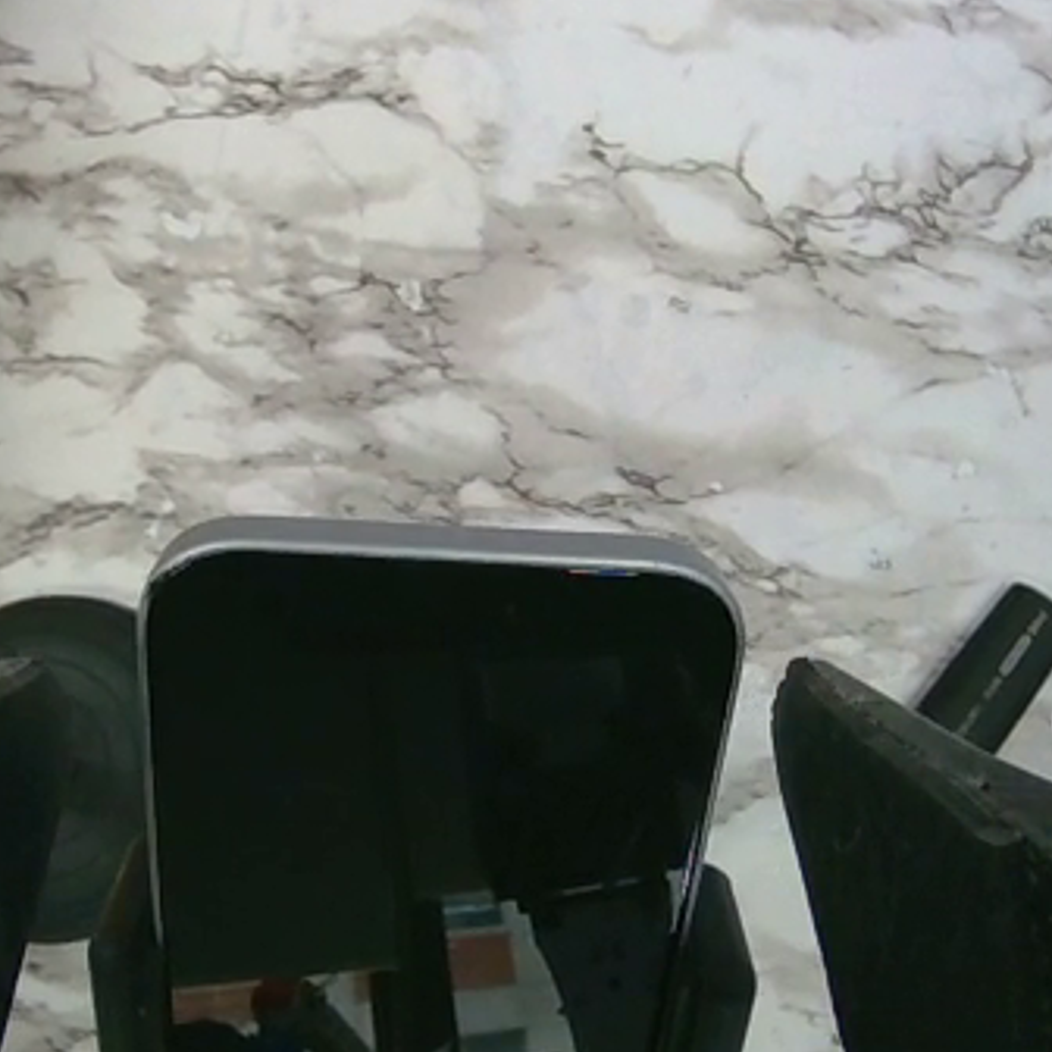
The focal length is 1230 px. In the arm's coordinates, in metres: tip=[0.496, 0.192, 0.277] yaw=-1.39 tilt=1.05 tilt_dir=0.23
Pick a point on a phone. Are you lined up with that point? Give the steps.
Phone: at (433, 740)
Going straight down, the gripper lands at: (412, 689)
Error right in the image ≈ 0.003 m
Error up in the image ≈ -0.006 m
Image right, in the arm's axes = (cos(yaw), sin(yaw)) = (cos(-1.39), sin(-1.39)) = (0.180, -0.984)
Image up, in the arm's axes = (-sin(yaw), cos(yaw)) = (0.984, 0.180)
Move = error right × image right + error up × image up = 0.003 × (0.180, -0.984) + (-0.006) × (0.984, 0.180) = (-0.005, -0.004) m
Target = tip + move = (0.496, 0.192) + (-0.005, -0.004) = (0.491, 0.188) m
Distance to move = √((-0.005)² + (-0.004)²) = 0.006 m
Lined up (within 0.02 m)? 0.006 < 0.02, so yes
